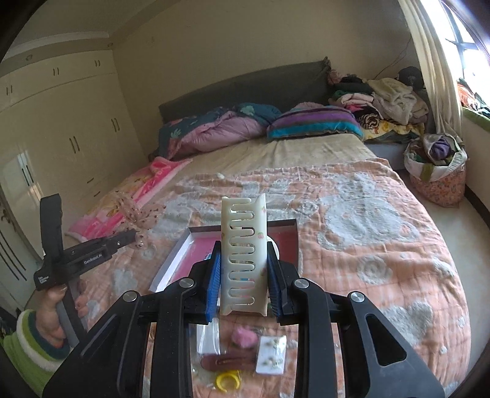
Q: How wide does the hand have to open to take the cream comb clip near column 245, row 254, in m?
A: 0.026 m
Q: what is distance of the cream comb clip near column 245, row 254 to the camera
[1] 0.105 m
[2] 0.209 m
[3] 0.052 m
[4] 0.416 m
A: 1
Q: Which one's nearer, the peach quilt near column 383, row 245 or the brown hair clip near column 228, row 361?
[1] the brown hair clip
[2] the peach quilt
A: 1
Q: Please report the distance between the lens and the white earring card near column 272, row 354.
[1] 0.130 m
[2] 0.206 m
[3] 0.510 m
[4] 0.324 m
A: 2
